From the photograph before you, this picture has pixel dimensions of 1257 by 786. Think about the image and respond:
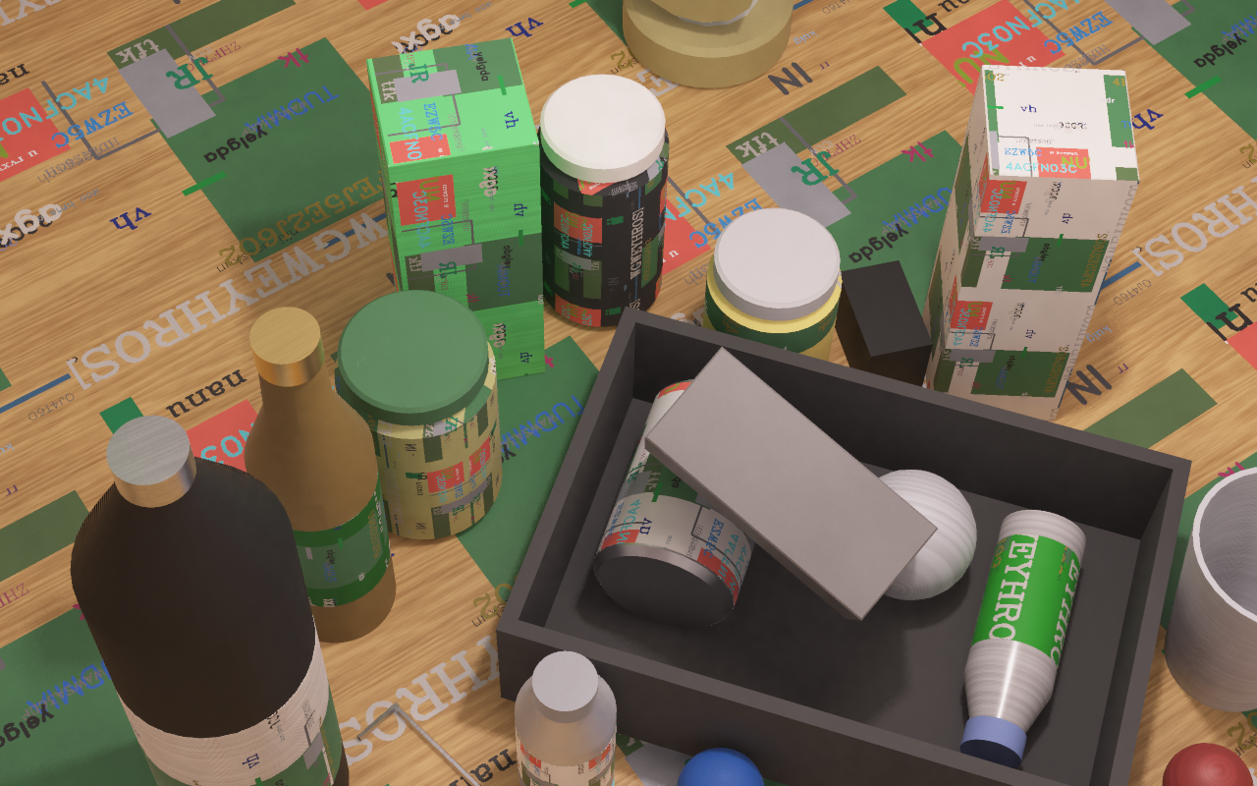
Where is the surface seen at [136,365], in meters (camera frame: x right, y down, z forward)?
(-0.274, -0.015, 1.141)

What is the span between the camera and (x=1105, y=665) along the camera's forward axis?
3.435ft

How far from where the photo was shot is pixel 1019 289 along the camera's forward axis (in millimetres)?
1033

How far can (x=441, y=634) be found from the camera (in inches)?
41.45

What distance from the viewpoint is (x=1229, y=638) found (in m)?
0.97

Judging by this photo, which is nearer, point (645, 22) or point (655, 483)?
point (655, 483)

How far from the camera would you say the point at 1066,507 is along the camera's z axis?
1085 mm

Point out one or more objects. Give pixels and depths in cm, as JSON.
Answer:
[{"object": "jar", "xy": [425, 409], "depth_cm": 98.1}, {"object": "bottle", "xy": [205, 619], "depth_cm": 78.3}]

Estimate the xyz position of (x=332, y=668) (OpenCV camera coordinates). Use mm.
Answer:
(-151, 140, 1041)

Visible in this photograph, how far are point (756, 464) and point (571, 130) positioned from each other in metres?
0.22

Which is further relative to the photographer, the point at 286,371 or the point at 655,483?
the point at 655,483

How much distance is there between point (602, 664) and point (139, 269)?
39.6 centimetres

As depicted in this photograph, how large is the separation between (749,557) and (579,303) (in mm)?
191

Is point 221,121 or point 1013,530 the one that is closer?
point 1013,530

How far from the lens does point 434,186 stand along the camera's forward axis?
99.0 cm

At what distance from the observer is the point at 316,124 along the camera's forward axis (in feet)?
4.07

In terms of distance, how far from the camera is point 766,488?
943mm

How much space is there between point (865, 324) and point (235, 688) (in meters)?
0.44
